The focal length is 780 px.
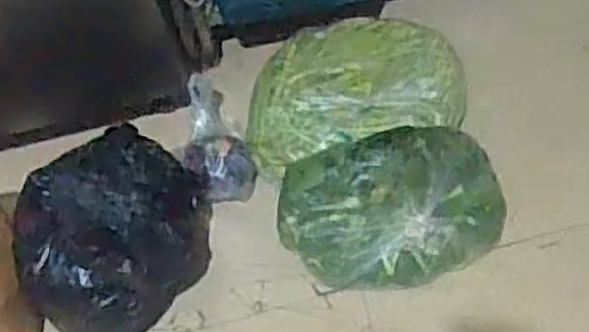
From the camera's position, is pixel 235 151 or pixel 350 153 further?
pixel 235 151

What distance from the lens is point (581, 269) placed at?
1.563 meters

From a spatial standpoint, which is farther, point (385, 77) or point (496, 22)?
point (496, 22)

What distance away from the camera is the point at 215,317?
162.6 cm

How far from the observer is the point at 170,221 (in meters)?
1.548

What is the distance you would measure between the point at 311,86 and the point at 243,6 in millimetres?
236

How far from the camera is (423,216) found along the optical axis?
1509 millimetres

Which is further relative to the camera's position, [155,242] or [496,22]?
[496,22]

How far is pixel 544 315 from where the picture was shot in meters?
1.542

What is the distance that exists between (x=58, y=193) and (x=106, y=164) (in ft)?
0.337

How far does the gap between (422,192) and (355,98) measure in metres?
0.279

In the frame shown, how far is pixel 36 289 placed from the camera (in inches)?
61.70

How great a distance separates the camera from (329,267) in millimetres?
1565

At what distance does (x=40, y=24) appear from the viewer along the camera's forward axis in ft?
6.019

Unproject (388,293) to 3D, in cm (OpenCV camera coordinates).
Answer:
(19.2, 25.9, 156.6)

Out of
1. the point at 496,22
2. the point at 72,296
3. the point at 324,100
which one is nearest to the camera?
the point at 72,296

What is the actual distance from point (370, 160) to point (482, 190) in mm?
253

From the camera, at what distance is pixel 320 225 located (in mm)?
1526

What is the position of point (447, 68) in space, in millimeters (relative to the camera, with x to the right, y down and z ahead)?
(327, -204, 1664)

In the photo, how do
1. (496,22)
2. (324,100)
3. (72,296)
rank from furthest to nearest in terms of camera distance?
(496,22), (324,100), (72,296)

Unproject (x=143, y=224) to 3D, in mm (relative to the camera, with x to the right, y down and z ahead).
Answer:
(-280, 113, 1510)

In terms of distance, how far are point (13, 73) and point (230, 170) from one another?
557 millimetres

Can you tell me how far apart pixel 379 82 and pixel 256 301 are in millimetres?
527
